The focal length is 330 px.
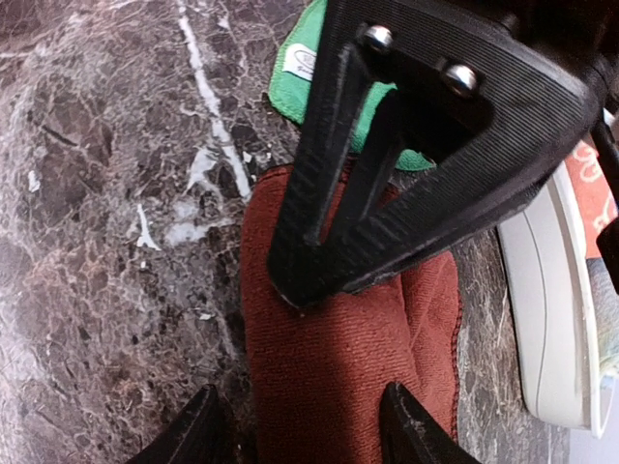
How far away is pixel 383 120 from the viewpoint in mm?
101

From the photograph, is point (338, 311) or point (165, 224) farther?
point (165, 224)

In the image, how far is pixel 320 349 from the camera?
86 millimetres

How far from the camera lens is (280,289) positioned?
8.3cm

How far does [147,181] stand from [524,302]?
292mm

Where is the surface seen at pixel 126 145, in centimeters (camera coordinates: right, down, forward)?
(-6.6, -3.3, 11.2)

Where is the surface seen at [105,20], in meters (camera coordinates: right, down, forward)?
(-0.093, -0.101, 0.117)

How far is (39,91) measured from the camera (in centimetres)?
9.4

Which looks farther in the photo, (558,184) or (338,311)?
(558,184)

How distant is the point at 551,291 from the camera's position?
21.3 cm

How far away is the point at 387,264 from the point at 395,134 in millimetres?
51

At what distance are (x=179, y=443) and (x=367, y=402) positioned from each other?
0.050 m

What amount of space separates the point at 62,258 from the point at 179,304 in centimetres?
4.4

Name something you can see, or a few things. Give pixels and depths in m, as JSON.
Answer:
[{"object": "brown towel", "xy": [338, 367], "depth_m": 0.083}]

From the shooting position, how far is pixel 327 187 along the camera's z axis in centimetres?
7.7

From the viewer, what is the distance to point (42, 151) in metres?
0.092

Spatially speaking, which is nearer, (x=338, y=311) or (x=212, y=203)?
(x=338, y=311)

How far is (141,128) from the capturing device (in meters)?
0.117
